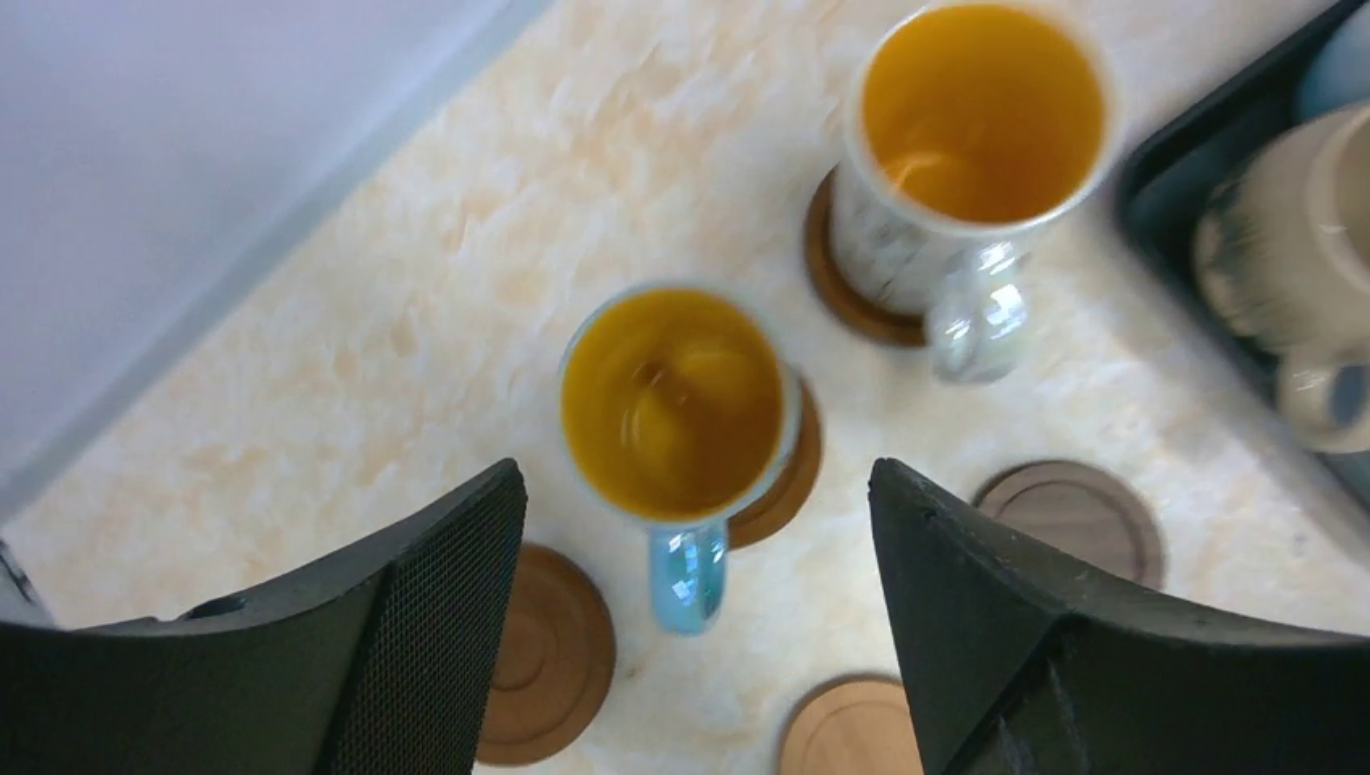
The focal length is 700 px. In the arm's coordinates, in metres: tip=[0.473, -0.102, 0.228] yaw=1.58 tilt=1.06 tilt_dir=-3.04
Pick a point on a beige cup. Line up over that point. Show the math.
Beige cup: pixel (1281, 241)
Where the gripper would land: (741, 490)
Offset right in the image ~ 0.202 m
Offset up in the image ~ 0.093 m
Image right, in the arm's axes = (cos(yaw), sin(yaw)) = (cos(1.58), sin(1.58)) = (-0.009, 1.000)
Image up, in the arm's axes = (-sin(yaw), cos(yaw)) = (-1.000, -0.009)
Move = offset right * image right + offset up * image up = 0.202 * (-0.009, 1.000) + 0.093 * (-1.000, -0.009) = (-0.095, 0.201) m
Goal = tip + move = (0.473, -0.102) + (-0.095, 0.201) = (0.378, 0.099) m
Length of the move = sqrt((-0.095)**2 + 0.201**2) = 0.222 m
Lined up before the move (within 0.02 m)? 0.222 >= 0.02, so no
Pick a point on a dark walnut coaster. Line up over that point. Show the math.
Dark walnut coaster: pixel (768, 515)
Where the gripper would land: (741, 490)
Offset right in the image ~ 0.000 m
Offset up in the image ~ -0.009 m
Image right, in the arm's axes = (cos(yaw), sin(yaw)) = (cos(1.58), sin(1.58)) = (-0.009, 1.000)
Image up, in the arm's axes = (-sin(yaw), cos(yaw)) = (-1.000, -0.009)
Move = offset right * image right + offset up * image up = 0.000 * (-0.009, 1.000) + (-0.009) * (-1.000, -0.009) = (0.009, 0.000) m
Goal = tip + move = (0.473, -0.102) + (0.009, 0.000) = (0.482, -0.102) m
Length of the move = sqrt(0.009**2 + 0.000**2) = 0.009 m
Lined up before the move (within 0.02 m)? 0.009 < 0.02, so yes
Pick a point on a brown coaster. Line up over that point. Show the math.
Brown coaster: pixel (1063, 501)
Where the gripper would land: (741, 490)
Offset right in the image ~ 0.139 m
Offset up in the image ~ -0.002 m
Image right, in the arm's axes = (cos(yaw), sin(yaw)) = (cos(1.58), sin(1.58)) = (-0.009, 1.000)
Image up, in the arm's axes = (-sin(yaw), cos(yaw)) = (-1.000, -0.009)
Move = offset right * image right + offset up * image up = 0.139 * (-0.009, 1.000) + (-0.002) * (-1.000, -0.009) = (0.001, 0.139) m
Goal = tip + move = (0.473, -0.102) + (0.001, 0.139) = (0.474, 0.037) m
Length of the move = sqrt(0.001**2 + 0.139**2) = 0.139 m
Lined up before the move (within 0.02 m)? 0.139 >= 0.02, so no
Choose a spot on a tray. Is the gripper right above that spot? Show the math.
Tray: pixel (1181, 162)
Where the gripper would land: (741, 490)
Offset right in the image ~ 0.209 m
Offset up in the image ~ 0.164 m
Image right, in the arm's axes = (cos(yaw), sin(yaw)) = (cos(1.58), sin(1.58)) = (-0.009, 1.000)
Image up, in the arm's axes = (-sin(yaw), cos(yaw)) = (-1.000, -0.009)
Move = offset right * image right + offset up * image up = 0.209 * (-0.009, 1.000) + 0.164 * (-1.000, -0.009) = (-0.166, 0.208) m
Goal = tip + move = (0.473, -0.102) + (-0.166, 0.208) = (0.307, 0.106) m
Length of the move = sqrt((-0.166)**2 + 0.208**2) = 0.266 m
Lined up (within 0.02 m)? 0.266 >= 0.02, so no
